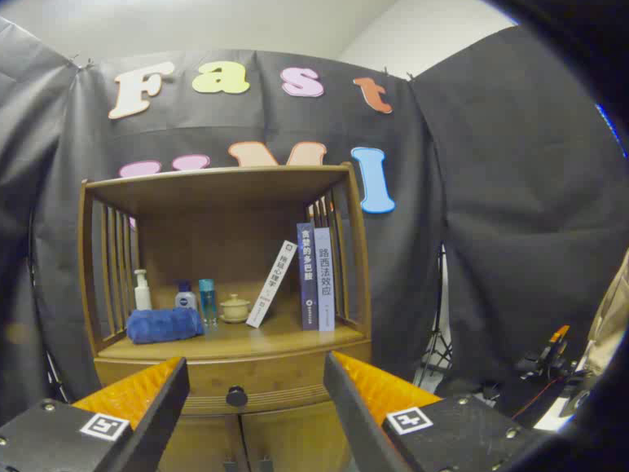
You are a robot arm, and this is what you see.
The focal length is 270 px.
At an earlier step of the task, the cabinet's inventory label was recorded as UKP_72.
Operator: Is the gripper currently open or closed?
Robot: The gripper is open.
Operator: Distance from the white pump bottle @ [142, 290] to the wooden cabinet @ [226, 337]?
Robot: 0.30 metres
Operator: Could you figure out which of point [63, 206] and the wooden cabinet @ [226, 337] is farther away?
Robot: point [63, 206]
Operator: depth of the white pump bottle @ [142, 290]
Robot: 0.60 metres
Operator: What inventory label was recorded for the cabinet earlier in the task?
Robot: The recorded inventory label was UKP_72.
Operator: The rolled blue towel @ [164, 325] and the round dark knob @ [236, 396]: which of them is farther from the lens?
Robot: the rolled blue towel
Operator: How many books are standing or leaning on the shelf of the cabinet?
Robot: There are three books on the shelf.
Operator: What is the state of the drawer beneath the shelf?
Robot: The drawer is shut.
